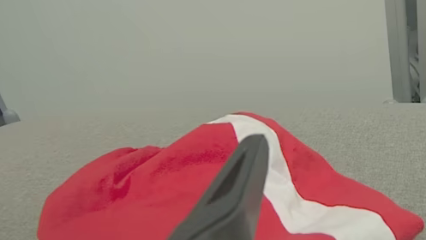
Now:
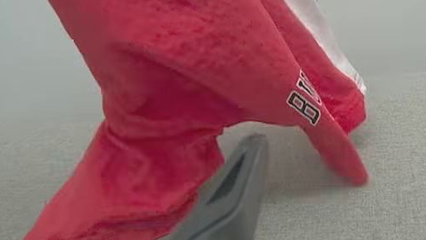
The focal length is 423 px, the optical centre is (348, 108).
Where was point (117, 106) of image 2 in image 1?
moved
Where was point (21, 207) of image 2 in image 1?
hidden
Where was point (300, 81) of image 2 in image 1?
moved
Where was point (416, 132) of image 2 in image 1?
out of view
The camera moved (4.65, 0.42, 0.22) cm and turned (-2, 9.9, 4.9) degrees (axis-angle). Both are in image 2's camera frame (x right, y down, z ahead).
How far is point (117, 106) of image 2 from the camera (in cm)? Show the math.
Match in image 1: it moved, so can't triangulate
Estimated depth ≈ 23.7 cm
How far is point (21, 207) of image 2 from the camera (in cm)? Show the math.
Match in image 1: hidden, so can't triangulate
Estimated depth ≈ 31.8 cm
